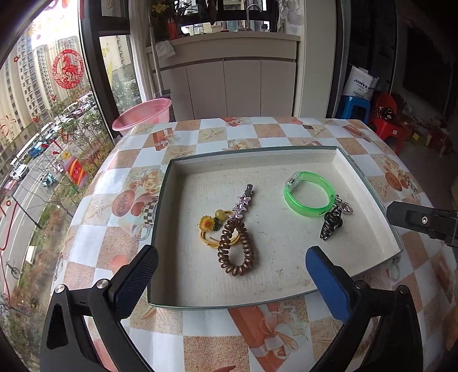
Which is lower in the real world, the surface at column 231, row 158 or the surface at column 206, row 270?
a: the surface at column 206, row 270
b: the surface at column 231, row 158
a
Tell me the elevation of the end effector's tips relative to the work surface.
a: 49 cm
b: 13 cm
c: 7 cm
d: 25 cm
c
